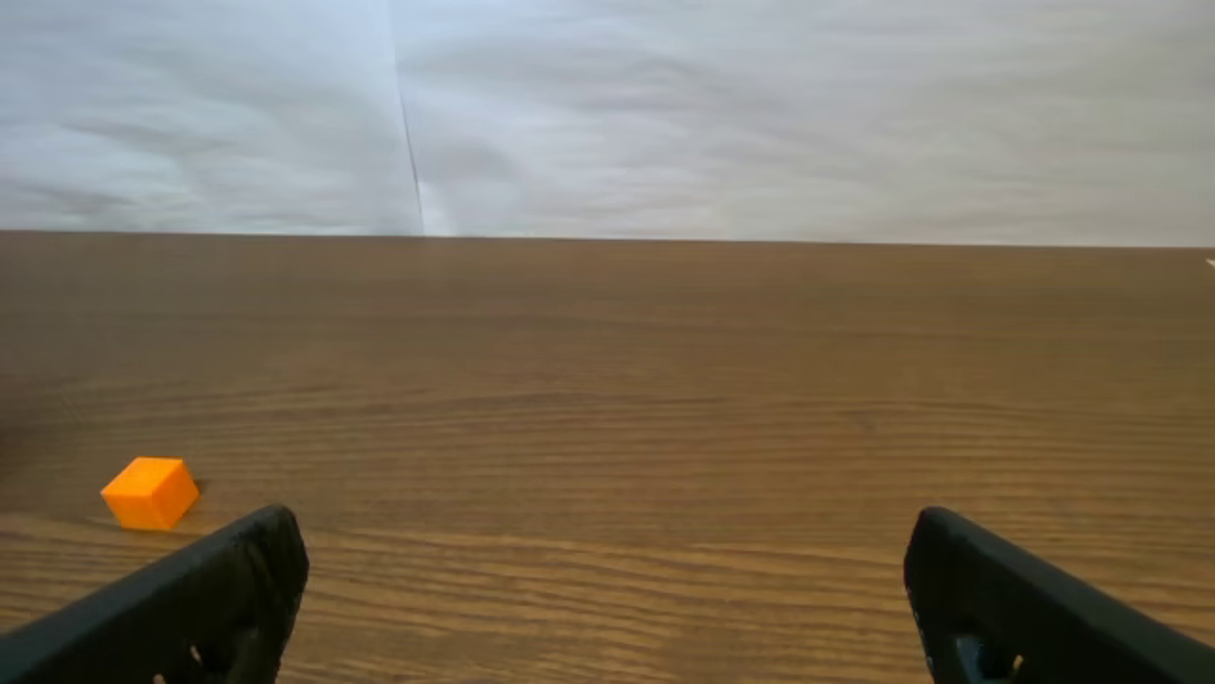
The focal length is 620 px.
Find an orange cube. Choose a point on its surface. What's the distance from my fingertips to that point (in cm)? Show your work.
Where the fingertips would meet: pixel (606, 539), depth: about 9.9 cm
Orange cube: pixel (149, 494), depth: about 31.2 cm
Forward = object depth - fingertip depth = 31.2 - 9.9 = 21.3 cm
Right of the fingertips: about -23.1 cm
Down from the fingertips: about 4.3 cm
Distance = sqrt(forward^2 + right^2 + down^2) = sqrt(21.3^2 + (-23.1)^2 + 4.3^2) = 31.7 cm
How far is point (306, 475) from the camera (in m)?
0.357
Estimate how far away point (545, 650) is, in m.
0.265
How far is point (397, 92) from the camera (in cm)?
57.4
